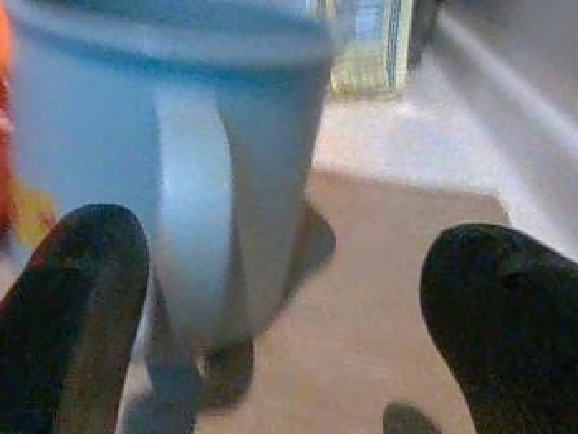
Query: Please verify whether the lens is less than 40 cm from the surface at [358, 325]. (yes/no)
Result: yes
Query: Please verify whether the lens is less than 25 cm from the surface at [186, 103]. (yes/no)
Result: yes
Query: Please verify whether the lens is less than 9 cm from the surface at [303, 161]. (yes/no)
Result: no
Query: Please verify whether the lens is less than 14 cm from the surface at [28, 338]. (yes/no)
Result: yes
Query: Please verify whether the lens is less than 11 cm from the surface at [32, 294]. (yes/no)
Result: yes
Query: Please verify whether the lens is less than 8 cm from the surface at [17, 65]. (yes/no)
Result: no
